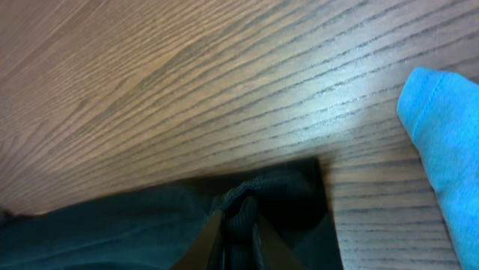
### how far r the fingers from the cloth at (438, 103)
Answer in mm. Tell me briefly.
Close to 115 millimeters.

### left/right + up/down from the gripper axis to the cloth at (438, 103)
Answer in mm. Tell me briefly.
You'd move 100 millimeters to the right and 35 millimeters up.

